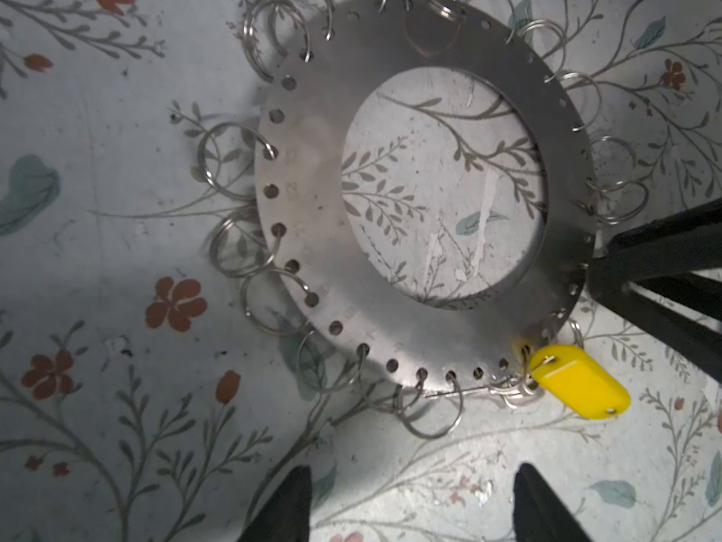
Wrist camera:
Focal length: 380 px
camera depth of the yellow tag - 6 inches.
